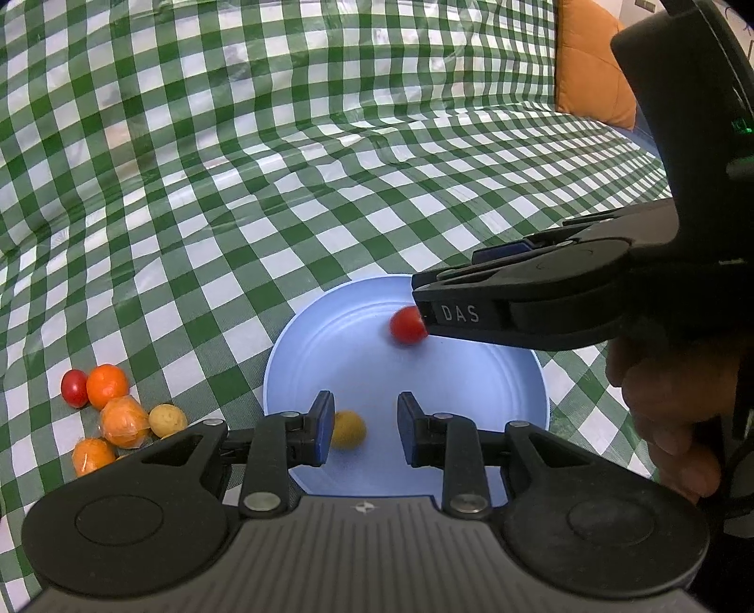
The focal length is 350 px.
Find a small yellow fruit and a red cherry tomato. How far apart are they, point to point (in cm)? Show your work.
Small yellow fruit: at (347, 428), depth ≈ 20.8 cm
Red cherry tomato: at (407, 325), depth ≈ 25.5 cm
Gap across the image ≈ 7.5 cm
Depth gap = 25.5 − 20.8 = 4.7 cm
Total distance = √(gap across the image² + depth gap²) = √(7.5² + 4.7²) = 8.9 cm
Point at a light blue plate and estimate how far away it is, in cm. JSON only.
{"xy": [471, 391], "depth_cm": 24.7}
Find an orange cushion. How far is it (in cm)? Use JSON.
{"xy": [594, 65], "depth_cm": 65.7}
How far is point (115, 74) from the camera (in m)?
0.27
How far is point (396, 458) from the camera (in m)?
0.21
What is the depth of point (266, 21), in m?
0.34
